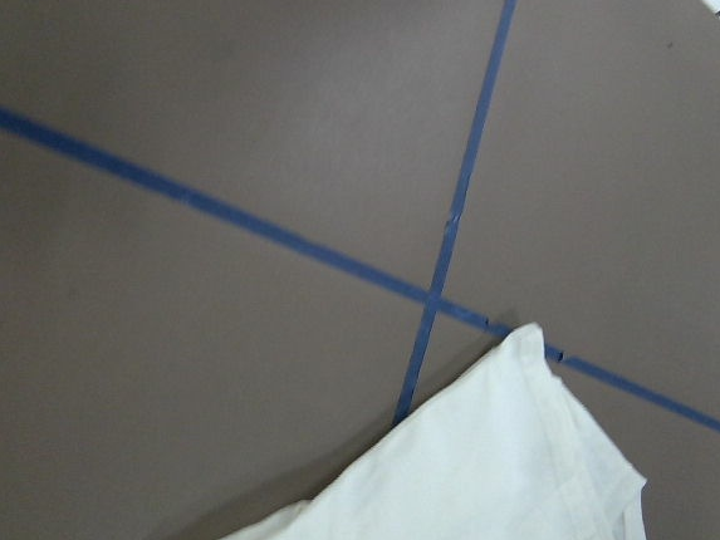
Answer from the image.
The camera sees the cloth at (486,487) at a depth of 15.3 inches.
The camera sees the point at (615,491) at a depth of 17.8 inches.
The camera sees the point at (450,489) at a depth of 14.7 inches.
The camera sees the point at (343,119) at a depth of 13.8 inches.
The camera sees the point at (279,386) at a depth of 12.6 inches.
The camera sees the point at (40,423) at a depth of 10.3 inches.
